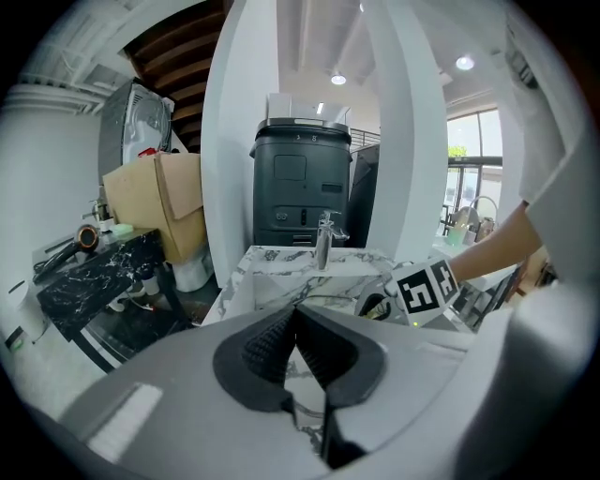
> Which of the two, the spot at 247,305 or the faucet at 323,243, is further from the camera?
the faucet at 323,243
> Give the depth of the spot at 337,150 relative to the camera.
655 mm
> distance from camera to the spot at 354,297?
415 mm
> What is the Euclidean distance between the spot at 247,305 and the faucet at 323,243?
256 mm
